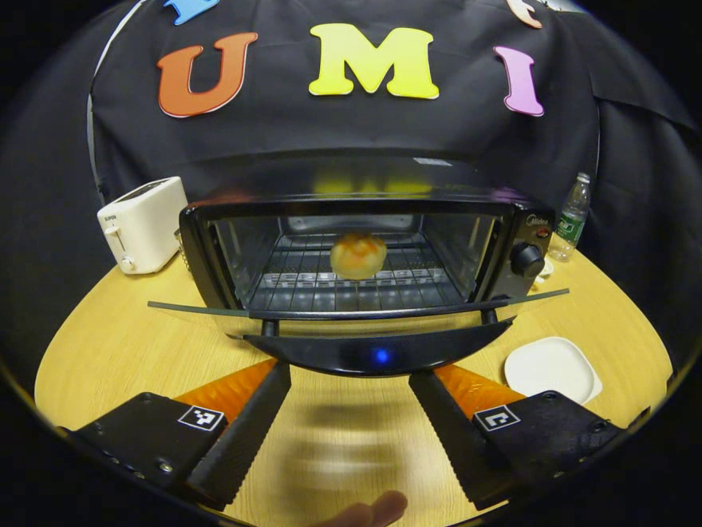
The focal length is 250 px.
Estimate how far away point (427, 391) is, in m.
0.108
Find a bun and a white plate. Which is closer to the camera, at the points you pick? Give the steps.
Bun: pixel (359, 248), depth ~ 26.9 cm
White plate: pixel (546, 364), depth ~ 20.7 cm
Comparison: 20.7 < 26.9
Answer: white plate
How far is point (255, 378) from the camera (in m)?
0.111
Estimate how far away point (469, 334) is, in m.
0.123
